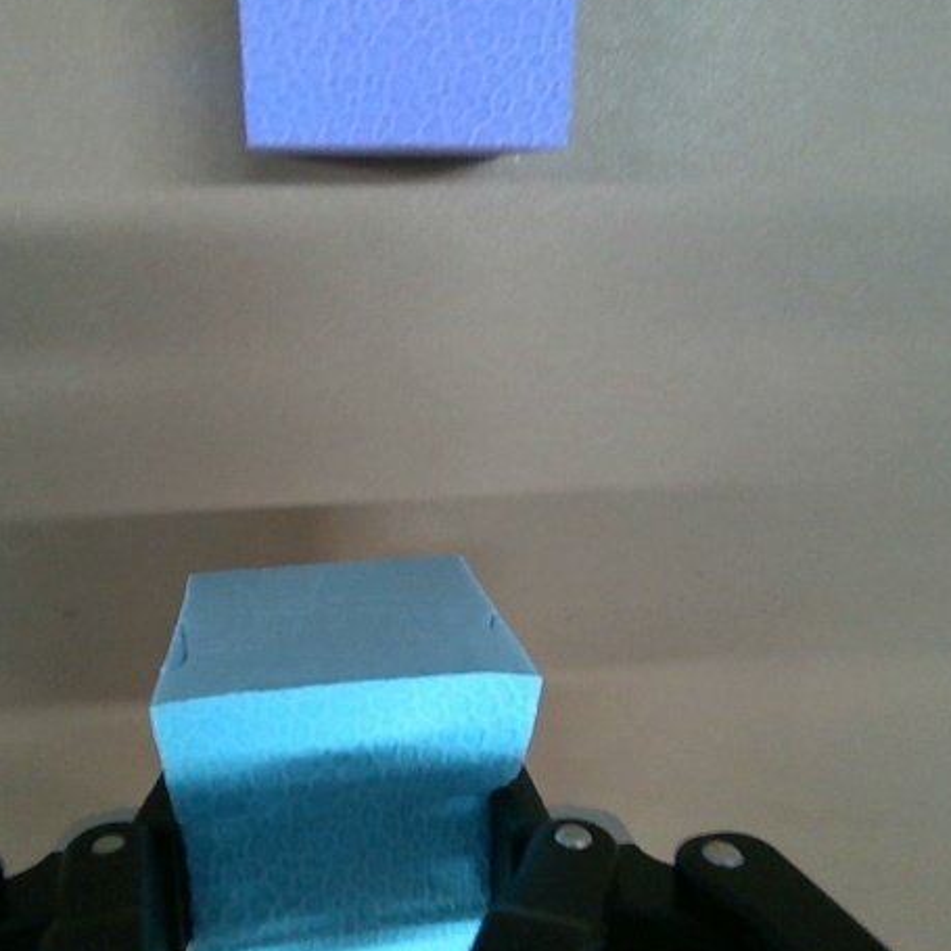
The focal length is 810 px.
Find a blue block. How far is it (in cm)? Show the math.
Pixel: (364, 61)
Edges: (243, 61), (571, 61)
Size in the image = 571 - 243 = 328 px
Physical size ~ 5.8 cm
Depth = focal length * physical size / size in the image = 810 * 5.8 / 328 = 14.3 cm
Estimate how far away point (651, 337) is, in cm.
22.4
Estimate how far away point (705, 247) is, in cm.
21.7
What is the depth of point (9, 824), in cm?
25.9
